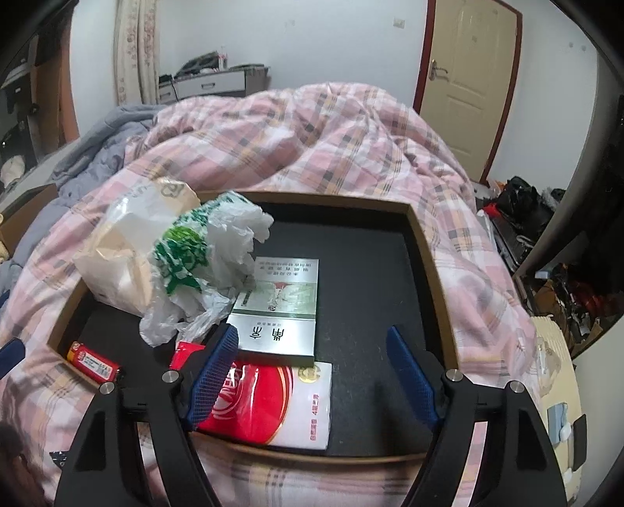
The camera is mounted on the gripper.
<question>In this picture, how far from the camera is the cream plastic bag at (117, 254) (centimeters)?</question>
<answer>13 centimeters</answer>
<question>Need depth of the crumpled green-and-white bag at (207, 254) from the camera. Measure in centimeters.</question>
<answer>13 centimeters</answer>
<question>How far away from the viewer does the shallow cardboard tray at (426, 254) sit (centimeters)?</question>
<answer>17 centimeters</answer>
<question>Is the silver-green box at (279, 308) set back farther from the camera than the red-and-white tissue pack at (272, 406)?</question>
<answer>yes</answer>
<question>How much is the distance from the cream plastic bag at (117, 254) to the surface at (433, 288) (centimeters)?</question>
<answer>23 centimeters</answer>
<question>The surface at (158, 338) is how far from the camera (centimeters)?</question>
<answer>12 centimeters</answer>
